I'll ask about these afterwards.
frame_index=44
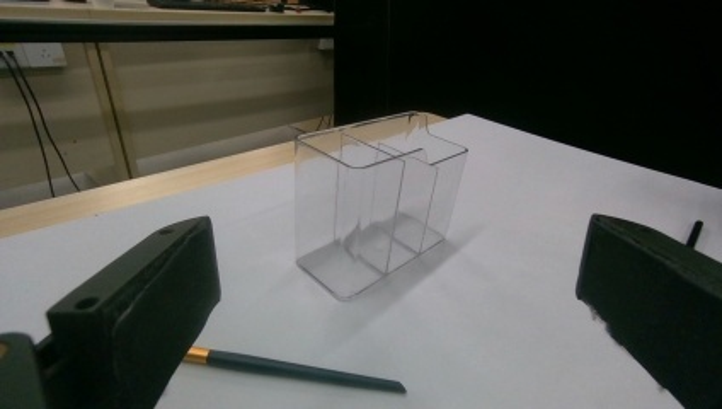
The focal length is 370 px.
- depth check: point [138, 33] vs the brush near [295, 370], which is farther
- Point [138, 33]
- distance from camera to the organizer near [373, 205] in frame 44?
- ~22.8 cm
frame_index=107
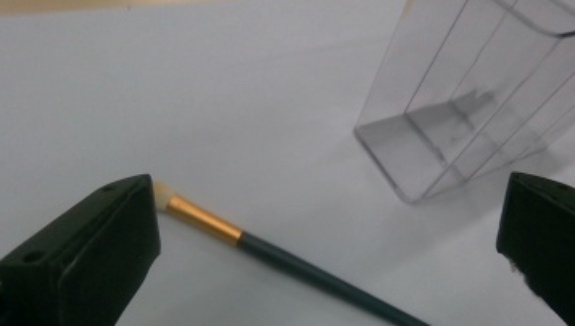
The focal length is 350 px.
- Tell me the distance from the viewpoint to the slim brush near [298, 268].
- ~15.0 cm
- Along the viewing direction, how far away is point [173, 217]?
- ~15.8 cm
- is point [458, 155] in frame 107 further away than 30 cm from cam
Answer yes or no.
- No
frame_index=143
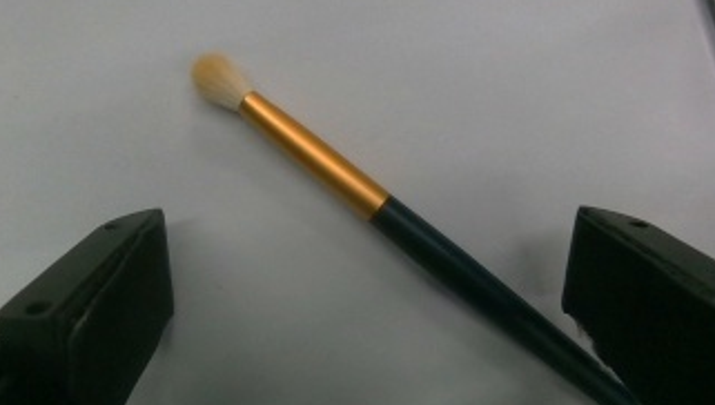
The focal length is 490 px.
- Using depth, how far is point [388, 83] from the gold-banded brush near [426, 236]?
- ~3.6 cm
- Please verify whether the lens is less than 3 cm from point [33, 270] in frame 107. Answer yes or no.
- No
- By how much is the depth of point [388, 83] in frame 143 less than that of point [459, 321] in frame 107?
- 3.7 cm
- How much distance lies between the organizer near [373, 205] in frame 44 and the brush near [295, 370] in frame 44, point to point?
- ~10.4 cm
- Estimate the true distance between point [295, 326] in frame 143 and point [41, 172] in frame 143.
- ~6.3 cm
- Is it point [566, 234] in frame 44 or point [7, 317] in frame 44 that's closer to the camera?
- Point [7, 317] in frame 44
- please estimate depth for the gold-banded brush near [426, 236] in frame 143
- ~10.4 cm
